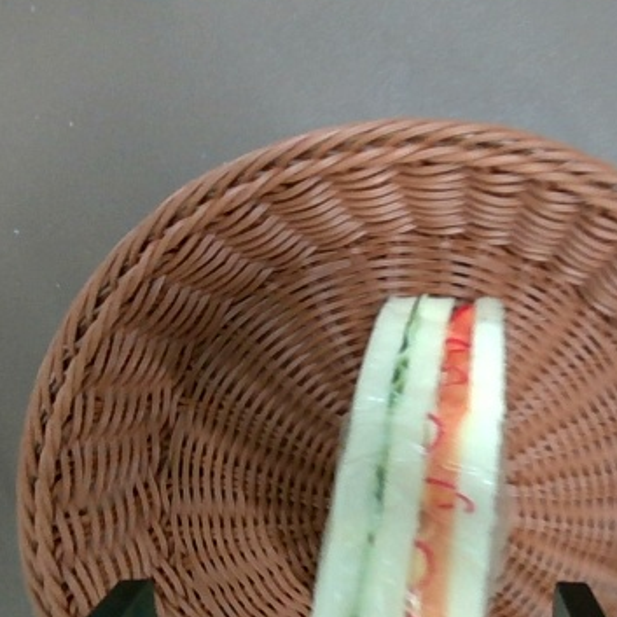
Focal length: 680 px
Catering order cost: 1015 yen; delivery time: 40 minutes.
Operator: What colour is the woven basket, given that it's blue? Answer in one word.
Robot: Brown
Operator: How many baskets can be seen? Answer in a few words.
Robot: Just one basket
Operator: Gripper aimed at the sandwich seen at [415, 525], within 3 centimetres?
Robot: Yes.
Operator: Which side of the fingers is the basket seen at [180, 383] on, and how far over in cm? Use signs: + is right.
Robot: -8.4
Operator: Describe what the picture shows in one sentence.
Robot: A wrapped sandwich with green and orange-red fillings lies in a round brown woven basket on a grey surface.
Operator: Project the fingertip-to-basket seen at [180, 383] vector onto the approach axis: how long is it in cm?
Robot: 12.9
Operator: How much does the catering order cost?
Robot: The catering order costs 1015 yen.
